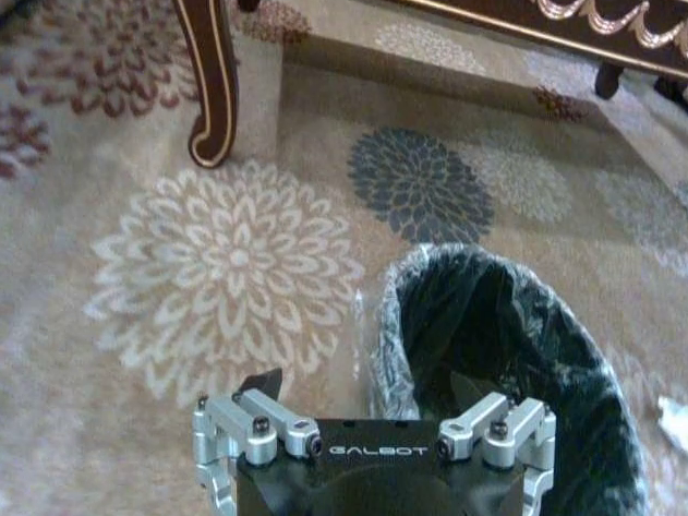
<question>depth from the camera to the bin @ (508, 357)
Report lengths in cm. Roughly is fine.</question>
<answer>Roughly 38 centimeters.</answer>
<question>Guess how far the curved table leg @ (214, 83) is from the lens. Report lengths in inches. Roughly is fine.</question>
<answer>Roughly 25 inches.</answer>
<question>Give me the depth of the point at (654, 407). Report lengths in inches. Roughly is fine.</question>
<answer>Roughly 25 inches.</answer>
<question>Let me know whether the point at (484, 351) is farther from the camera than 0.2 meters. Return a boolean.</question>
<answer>True</answer>
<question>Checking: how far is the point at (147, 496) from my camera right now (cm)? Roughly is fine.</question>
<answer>Roughly 41 centimeters.</answer>
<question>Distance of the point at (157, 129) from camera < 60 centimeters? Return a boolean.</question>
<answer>False</answer>
